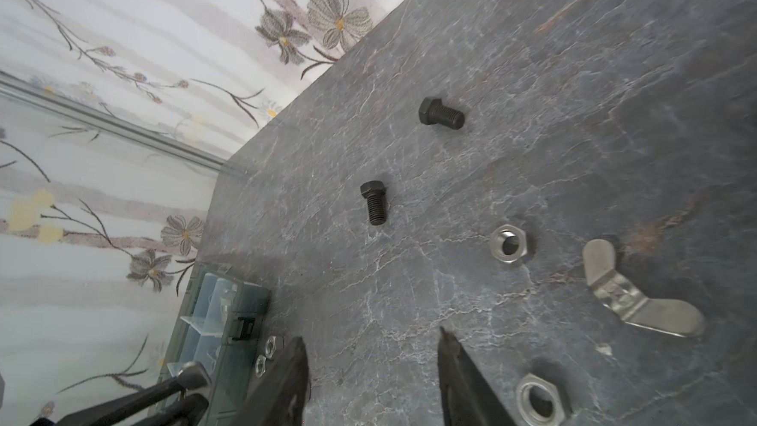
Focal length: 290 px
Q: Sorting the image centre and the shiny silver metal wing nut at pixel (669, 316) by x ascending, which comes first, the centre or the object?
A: the centre
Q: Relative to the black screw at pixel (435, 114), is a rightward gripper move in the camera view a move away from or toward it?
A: toward
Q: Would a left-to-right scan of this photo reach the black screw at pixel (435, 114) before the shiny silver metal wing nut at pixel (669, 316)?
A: yes
